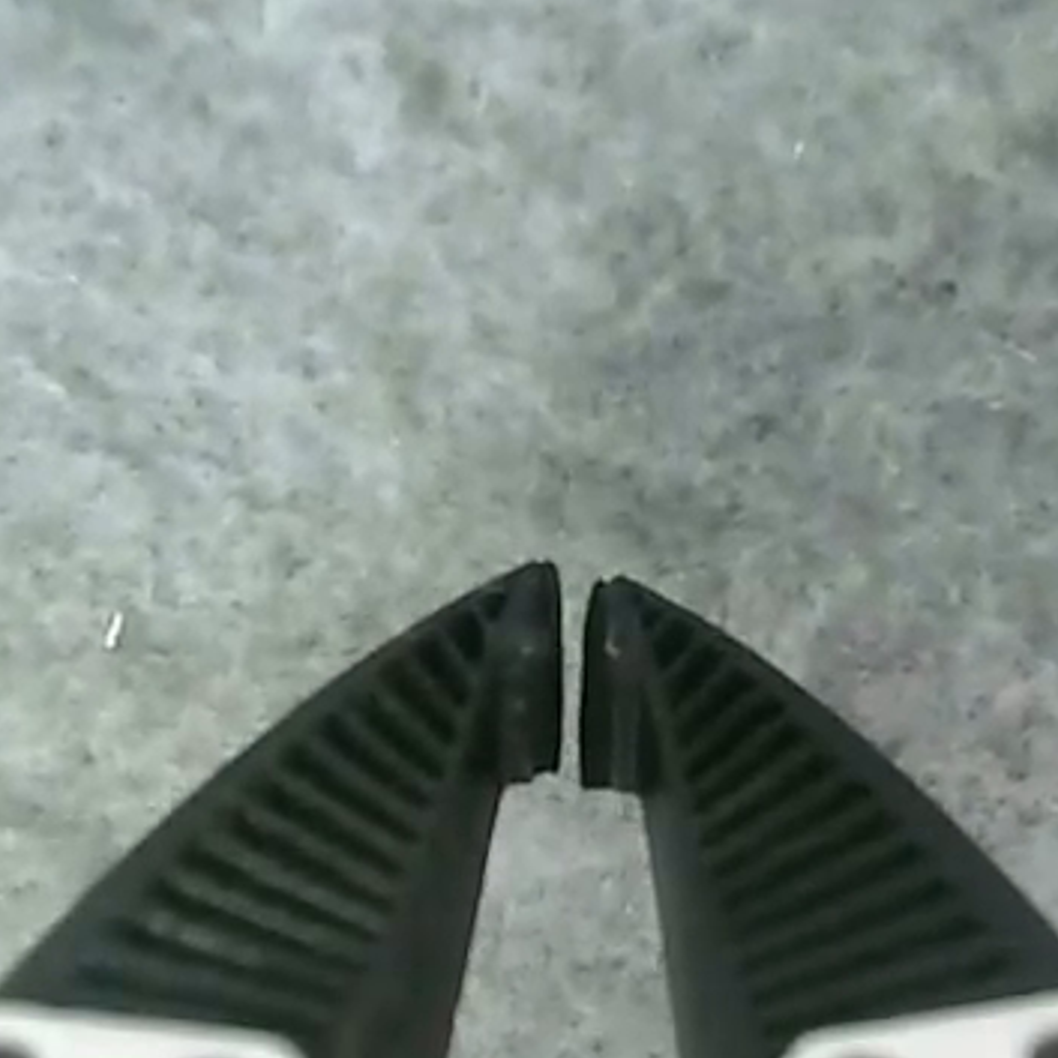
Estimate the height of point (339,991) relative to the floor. 56 mm
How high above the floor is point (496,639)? 20 mm
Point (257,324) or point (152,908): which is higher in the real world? Point (152,908)
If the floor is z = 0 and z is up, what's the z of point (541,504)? 0 mm
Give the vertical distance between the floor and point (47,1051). 63 mm
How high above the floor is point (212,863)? 46 mm
